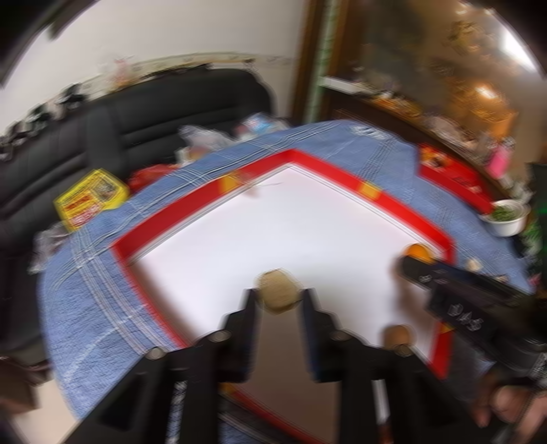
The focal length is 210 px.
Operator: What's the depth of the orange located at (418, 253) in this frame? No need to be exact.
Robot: 154 mm
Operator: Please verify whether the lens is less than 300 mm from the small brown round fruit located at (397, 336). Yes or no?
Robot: yes
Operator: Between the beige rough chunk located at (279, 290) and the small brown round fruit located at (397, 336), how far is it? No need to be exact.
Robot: 92 mm
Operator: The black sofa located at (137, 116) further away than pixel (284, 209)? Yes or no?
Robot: yes
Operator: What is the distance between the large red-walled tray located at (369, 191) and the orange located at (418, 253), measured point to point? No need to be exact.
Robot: 123 mm
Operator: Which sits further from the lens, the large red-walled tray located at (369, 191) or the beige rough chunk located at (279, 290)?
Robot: the large red-walled tray
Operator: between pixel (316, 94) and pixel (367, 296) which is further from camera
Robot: pixel (316, 94)
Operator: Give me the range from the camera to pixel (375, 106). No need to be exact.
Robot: 745 mm
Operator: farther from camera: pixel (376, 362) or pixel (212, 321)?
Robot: pixel (212, 321)
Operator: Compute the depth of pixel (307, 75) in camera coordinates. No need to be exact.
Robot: 1027 mm
